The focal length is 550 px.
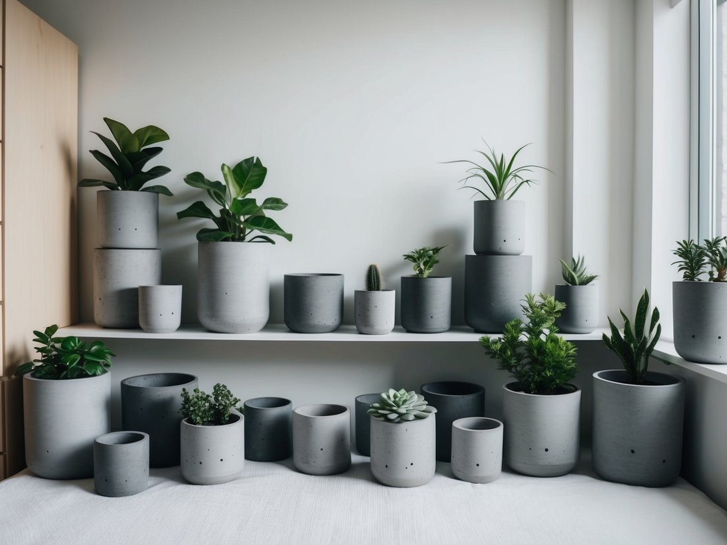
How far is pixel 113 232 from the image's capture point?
1674 mm

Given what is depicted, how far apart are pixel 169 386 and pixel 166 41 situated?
1129mm

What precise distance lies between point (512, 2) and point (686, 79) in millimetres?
594

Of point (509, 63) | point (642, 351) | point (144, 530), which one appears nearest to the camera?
point (144, 530)

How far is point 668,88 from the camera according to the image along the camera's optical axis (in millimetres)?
1683

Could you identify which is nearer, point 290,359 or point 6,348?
point 6,348

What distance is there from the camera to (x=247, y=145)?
1.83m

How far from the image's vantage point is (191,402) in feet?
4.92

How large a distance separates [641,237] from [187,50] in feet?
5.23

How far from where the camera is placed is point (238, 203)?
5.35 ft

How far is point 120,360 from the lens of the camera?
1855 mm

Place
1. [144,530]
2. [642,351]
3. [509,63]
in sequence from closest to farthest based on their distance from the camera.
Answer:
[144,530] → [642,351] → [509,63]

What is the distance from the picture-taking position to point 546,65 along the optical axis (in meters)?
1.82

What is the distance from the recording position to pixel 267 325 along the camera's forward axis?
6.00 feet

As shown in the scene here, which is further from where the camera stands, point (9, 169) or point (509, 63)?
point (509, 63)

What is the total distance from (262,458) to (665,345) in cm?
123

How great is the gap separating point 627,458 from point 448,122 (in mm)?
1130

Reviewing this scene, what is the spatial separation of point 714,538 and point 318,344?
1155 millimetres

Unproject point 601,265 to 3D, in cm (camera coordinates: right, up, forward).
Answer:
(77, 2, 179)

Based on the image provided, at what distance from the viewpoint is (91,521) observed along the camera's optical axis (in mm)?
1262

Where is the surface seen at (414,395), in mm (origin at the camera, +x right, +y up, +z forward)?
(138, -334, 1487)

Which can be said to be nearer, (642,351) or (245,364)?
(642,351)

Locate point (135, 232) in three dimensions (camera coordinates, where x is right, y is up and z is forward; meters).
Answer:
(-0.70, 0.12, 1.69)
